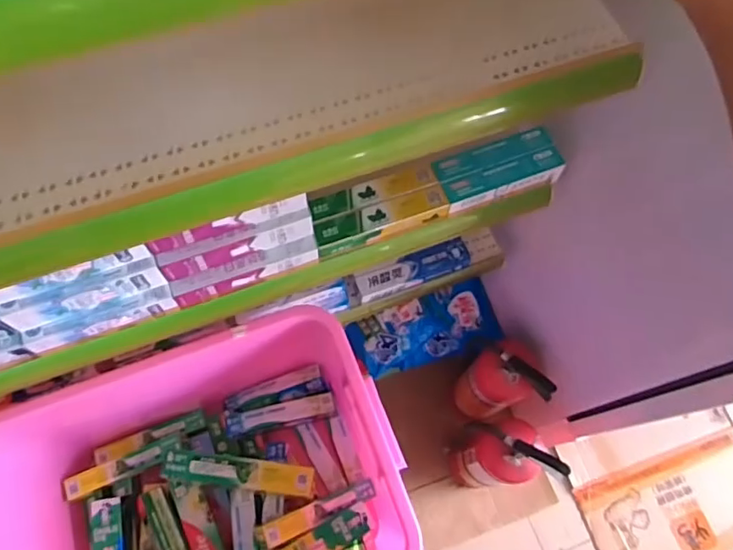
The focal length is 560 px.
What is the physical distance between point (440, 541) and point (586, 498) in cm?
38.3

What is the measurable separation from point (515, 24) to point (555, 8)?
0.176ft

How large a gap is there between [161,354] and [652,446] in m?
1.247

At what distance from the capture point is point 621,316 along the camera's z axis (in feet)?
3.474

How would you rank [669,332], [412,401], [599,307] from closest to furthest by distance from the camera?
1. [669,332]
2. [599,307]
3. [412,401]

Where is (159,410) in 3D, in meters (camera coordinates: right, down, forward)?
(-0.362, 0.238, 0.983)

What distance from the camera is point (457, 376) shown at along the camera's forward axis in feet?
4.646

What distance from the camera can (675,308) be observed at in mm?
957

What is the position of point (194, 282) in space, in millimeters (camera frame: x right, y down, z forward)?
(-228, 10, 745)

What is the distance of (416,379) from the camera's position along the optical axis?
147.0 cm

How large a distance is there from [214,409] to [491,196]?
607 millimetres

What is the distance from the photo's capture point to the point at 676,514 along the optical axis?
53.86 inches

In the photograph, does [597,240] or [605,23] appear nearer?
[605,23]

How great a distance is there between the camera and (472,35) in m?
0.633

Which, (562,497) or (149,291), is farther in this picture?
(562,497)

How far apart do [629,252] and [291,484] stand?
709 mm

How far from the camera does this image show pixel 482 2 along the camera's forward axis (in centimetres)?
65.0

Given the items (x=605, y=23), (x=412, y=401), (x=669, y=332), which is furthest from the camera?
(x=412, y=401)

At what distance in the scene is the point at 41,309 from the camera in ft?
2.255

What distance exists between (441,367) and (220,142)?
1007 millimetres

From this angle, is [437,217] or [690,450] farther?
[690,450]

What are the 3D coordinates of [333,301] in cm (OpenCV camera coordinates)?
(-6.1, 4.9, 102.5)

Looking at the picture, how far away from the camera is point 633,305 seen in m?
1.030
